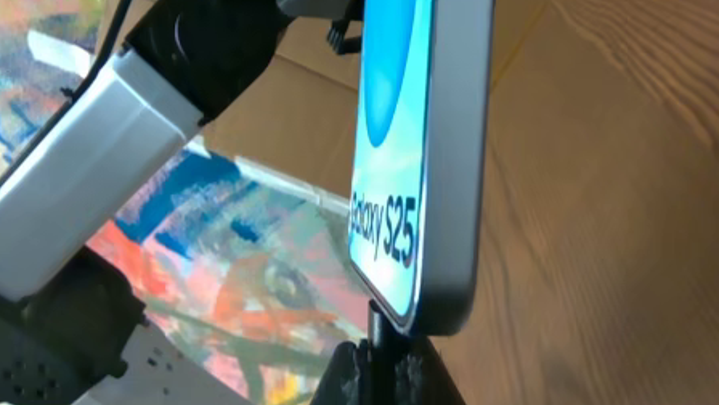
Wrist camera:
Operator: How far into the scene is the spot at 695,343, counting from the camera?
a) 50 centimeters
b) 33 centimeters
Robot: b
Operator: How far into the scene is the spot at 597,360, counting from the camera?
a) 40 centimeters
b) 83 centimeters
c) 19 centimeters
Robot: a
Operator: How far into the scene is the spot at 82,151, counting from the camera?
a) 28 centimeters
b) 16 centimeters
Robot: a
Operator: How far into the scene is the spot at 148,153, counting from the camera?
a) 28 centimeters
b) 15 centimeters
Robot: a
